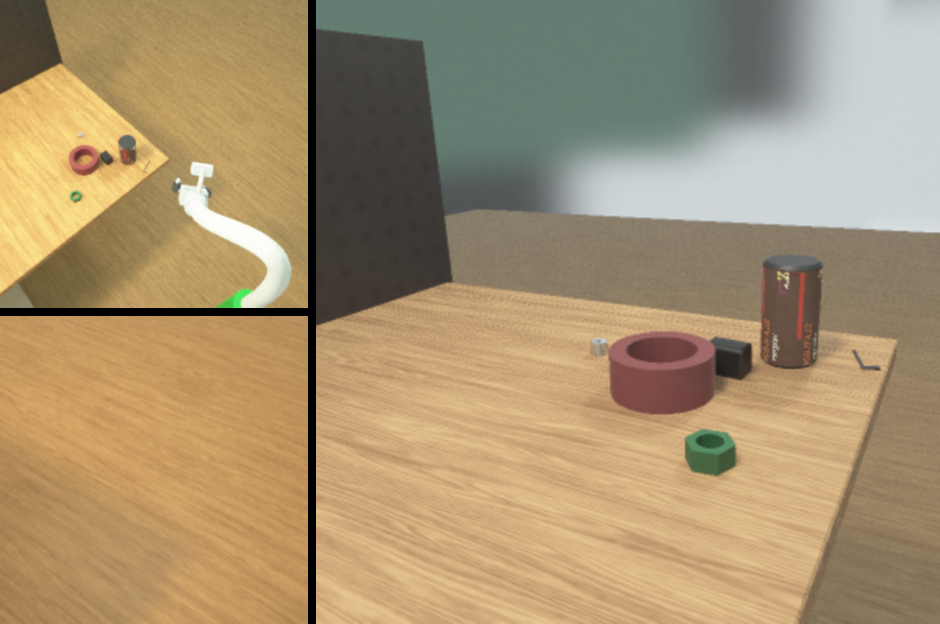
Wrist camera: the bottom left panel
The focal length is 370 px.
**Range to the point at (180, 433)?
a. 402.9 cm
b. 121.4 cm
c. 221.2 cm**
b.

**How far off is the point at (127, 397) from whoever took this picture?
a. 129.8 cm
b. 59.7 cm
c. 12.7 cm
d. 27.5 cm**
a.

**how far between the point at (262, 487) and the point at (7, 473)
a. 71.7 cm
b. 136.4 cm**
a.

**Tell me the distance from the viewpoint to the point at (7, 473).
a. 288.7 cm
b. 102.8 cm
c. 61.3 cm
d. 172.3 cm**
b.

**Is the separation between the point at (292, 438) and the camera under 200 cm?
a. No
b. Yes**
b.

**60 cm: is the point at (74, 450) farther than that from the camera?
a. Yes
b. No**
a.

